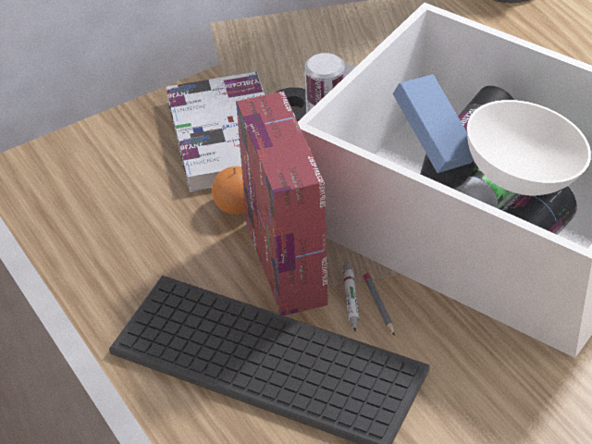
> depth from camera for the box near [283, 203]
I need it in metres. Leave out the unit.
1.52
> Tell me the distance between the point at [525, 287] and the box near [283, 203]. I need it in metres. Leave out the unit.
0.30
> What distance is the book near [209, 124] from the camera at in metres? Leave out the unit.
1.86
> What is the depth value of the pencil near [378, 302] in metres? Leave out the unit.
1.65
